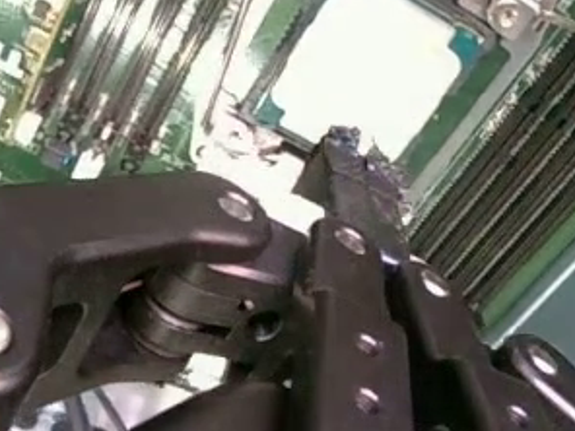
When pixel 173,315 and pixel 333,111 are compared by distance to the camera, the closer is pixel 173,315.
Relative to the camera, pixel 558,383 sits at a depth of 114 mm.
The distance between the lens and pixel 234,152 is 233 mm.
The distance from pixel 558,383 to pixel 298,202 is 56 mm.
